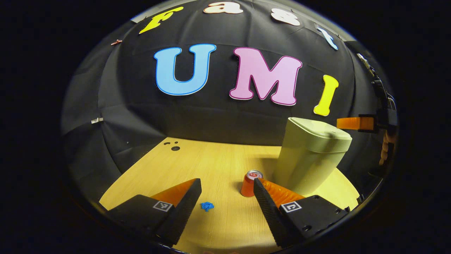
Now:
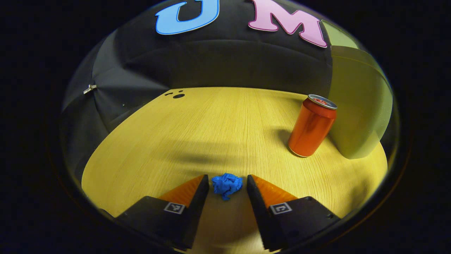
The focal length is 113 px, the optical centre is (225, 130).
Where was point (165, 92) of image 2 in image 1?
[163, 141]
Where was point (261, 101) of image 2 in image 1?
[233, 157]
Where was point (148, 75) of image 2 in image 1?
[149, 123]
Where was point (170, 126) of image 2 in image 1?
[174, 176]
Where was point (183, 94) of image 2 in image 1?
[178, 146]
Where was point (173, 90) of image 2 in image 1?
[170, 139]
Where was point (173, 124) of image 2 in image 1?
[175, 174]
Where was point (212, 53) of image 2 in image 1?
[200, 117]
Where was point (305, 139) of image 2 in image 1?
[245, 190]
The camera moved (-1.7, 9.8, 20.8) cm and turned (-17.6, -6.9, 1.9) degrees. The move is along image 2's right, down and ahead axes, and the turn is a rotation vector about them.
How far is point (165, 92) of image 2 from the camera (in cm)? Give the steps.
Same point in image 1: (163, 141)
Lens distortion: too large to triangulate
Estimated depth: about 52.1 cm
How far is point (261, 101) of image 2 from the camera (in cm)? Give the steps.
Same point in image 1: (233, 157)
Lens distortion: too large to triangulate
Estimated depth: about 37.7 cm
